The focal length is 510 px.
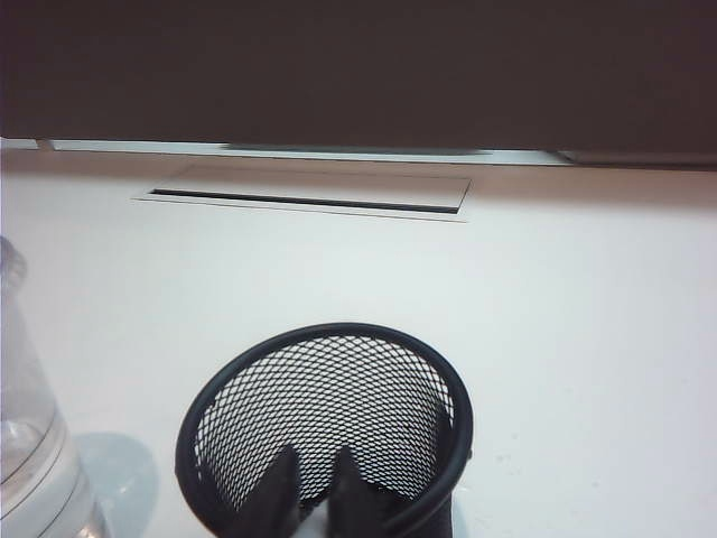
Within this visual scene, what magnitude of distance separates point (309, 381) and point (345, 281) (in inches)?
8.77

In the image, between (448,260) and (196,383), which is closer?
(196,383)

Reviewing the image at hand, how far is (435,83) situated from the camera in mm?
576

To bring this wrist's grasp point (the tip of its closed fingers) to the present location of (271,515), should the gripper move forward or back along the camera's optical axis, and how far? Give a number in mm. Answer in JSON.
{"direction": "back", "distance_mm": 17}

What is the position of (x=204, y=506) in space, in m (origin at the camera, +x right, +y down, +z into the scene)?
(-0.043, 0.063, 0.136)

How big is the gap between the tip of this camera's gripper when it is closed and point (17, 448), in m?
0.134

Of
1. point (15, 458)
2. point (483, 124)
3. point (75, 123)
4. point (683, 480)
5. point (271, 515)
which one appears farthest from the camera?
point (75, 123)

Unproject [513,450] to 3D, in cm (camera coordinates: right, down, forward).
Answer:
(7.5, 9.3, 26.0)

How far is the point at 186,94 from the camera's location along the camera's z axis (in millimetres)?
686

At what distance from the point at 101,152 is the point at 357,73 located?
0.450 m

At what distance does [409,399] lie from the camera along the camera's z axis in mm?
184

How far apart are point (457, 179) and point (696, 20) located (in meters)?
0.263

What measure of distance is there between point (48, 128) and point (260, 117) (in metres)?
0.380

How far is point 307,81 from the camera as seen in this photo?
62.1 centimetres

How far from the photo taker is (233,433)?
0.176 m

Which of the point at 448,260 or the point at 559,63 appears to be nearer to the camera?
the point at 448,260

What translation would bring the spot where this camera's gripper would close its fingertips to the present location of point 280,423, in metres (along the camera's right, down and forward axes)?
(-0.023, 0.021, 0.095)

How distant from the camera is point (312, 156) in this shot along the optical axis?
696 mm

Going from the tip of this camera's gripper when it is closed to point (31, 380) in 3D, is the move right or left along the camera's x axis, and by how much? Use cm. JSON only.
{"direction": "left", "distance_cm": 11.3}

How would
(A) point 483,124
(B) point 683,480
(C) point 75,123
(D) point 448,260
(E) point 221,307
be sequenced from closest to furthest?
(B) point 683,480, (E) point 221,307, (D) point 448,260, (A) point 483,124, (C) point 75,123

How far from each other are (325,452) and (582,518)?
120 millimetres

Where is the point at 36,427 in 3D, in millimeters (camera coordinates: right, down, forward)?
(-116, 57, 181)

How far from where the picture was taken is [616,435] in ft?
0.862

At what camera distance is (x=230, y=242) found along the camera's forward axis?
492mm

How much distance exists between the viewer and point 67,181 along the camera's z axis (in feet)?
2.274

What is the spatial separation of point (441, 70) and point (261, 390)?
0.479 meters

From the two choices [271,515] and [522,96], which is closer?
[271,515]
